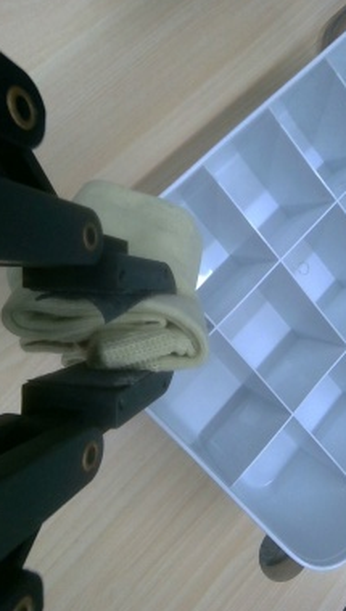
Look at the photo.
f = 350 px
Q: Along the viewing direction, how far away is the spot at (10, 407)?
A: The estimated depth of the spot at (10, 407) from the camera is 0.238 meters.
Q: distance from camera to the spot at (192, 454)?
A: The image puts the spot at (192, 454) at a depth of 0.187 meters.
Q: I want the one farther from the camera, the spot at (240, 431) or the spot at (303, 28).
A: When the spot at (240, 431) and the spot at (303, 28) are compared by camera distance, the farther is the spot at (303, 28).
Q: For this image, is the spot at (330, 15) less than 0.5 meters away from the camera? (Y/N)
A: Y.
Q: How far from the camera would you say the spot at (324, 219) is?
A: From the viewpoint of this photo, the spot at (324, 219) is 0.257 meters away.
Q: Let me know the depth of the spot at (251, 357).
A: The distance from the camera to the spot at (251, 357) is 0.278 meters.
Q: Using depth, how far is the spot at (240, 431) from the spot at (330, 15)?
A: The Euclidean distance from the spot at (240, 431) to the spot at (330, 15) measures 0.361 meters.
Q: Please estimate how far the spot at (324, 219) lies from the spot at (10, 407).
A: Going straight from the spot at (324, 219) to the spot at (10, 407) covers 0.260 meters.
